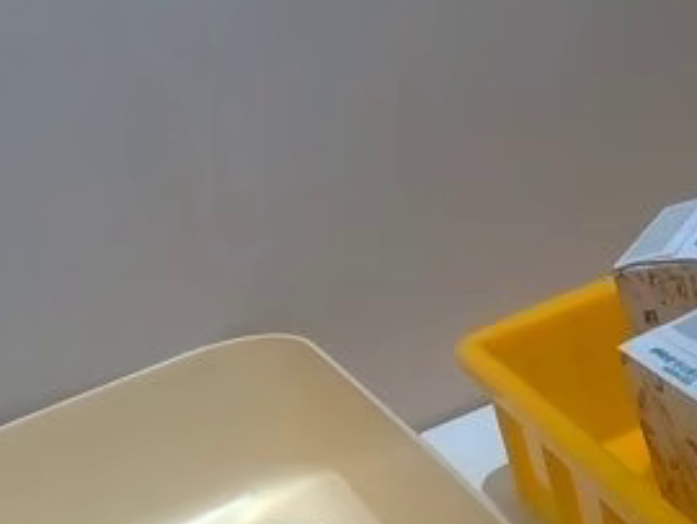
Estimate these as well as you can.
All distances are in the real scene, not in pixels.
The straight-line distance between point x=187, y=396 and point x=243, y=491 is 5.2 cm.
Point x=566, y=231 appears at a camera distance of 50.5 cm.
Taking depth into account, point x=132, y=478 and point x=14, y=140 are 15.2 cm apart.
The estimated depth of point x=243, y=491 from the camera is 47.4 cm.
